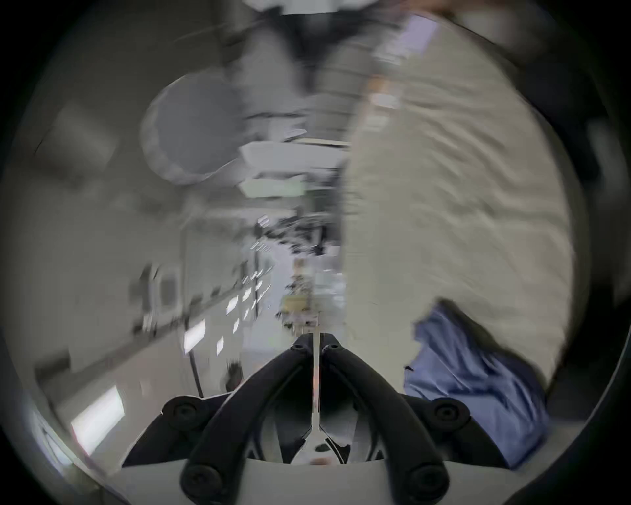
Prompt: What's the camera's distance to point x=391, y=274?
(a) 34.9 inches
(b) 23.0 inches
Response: b

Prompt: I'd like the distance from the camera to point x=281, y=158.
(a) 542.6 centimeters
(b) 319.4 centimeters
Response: b

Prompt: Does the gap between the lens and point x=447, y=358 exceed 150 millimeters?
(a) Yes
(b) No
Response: a

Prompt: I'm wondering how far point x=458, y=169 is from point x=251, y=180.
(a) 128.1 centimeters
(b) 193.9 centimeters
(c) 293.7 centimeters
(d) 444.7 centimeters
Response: d

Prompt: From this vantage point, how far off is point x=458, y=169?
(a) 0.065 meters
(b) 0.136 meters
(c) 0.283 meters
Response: c

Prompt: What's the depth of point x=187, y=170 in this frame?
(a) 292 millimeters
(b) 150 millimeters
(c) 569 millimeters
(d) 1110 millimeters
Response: d

